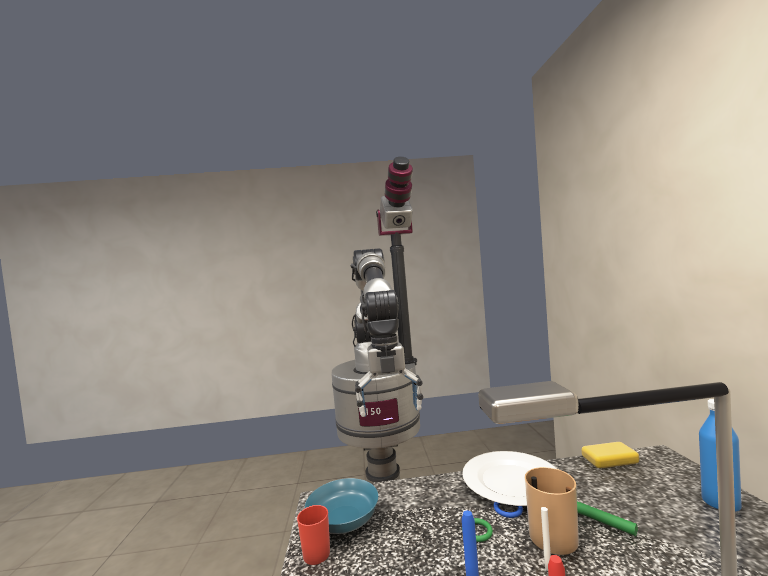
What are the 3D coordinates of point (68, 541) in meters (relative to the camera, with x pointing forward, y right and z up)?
(2.287, -1.962, -1.576)

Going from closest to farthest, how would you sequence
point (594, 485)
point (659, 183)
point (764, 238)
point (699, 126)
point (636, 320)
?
point (594, 485)
point (764, 238)
point (699, 126)
point (659, 183)
point (636, 320)

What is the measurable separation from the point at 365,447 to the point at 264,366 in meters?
2.99

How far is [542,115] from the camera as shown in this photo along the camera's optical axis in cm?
236.4

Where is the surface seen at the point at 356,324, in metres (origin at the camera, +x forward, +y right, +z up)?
(1.403, -0.105, -0.139)

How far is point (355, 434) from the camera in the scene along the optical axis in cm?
135.6

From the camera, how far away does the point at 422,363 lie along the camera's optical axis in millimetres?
4191

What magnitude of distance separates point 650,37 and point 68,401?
18.101 ft

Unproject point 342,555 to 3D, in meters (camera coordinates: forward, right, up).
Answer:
(0.792, -0.089, -0.576)

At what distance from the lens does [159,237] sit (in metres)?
3.90

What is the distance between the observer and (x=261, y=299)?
4.02m

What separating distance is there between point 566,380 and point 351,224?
2623 millimetres

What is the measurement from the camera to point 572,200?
2.13m

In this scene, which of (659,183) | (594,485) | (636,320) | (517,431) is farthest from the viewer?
(517,431)

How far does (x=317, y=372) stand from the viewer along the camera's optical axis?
4.10 meters

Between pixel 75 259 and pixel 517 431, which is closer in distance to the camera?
pixel 517 431

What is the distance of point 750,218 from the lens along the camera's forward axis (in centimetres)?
119.3

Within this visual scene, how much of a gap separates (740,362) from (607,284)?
2.276ft

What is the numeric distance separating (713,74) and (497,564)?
5.460 feet

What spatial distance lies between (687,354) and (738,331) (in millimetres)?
237

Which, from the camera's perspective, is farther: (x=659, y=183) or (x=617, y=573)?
(x=659, y=183)

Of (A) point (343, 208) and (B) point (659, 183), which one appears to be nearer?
(B) point (659, 183)

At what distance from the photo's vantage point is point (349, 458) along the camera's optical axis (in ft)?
9.85
